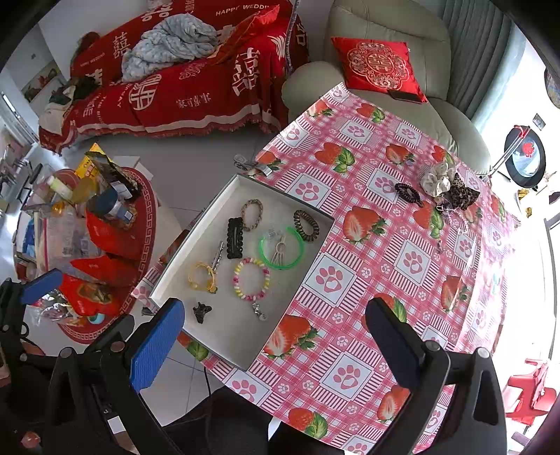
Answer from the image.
What's the spatial distance between pixel (210,232) and pixel (116,120), in centimetres? Answer in JSON.
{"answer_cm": 147.0}
Say whether pixel (336,98) sits closer to the lens than pixel (132,151) does. Answer in JSON.
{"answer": true}
Pixel (237,127) is less than 200 centimetres from camera, true? Answer in JSON.
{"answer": true}
How far are pixel (132,151) and pixel (336,98) from each other, in centimetres? Answer in JSON.
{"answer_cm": 144.8}
what's the real distance pixel (336,363) to pixel (237,127)
Use centimetres. Answer in JSON.
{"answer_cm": 115.1}
Next: pixel (210,232) or pixel (336,363), which is closer to the camera? Answer in JSON.
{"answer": "pixel (336,363)"}
What's the range from the camera to pixel (116,120), in centimetres? Answer in JSON.
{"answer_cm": 105.6}
